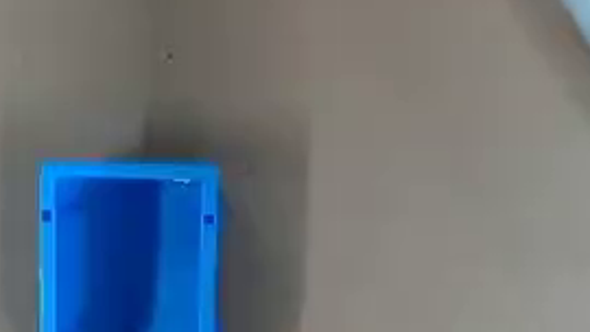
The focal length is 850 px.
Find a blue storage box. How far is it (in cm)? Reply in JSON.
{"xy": [127, 263], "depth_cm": 61.6}
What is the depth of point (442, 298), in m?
0.622
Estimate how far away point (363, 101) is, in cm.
61.0
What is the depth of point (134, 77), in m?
0.608
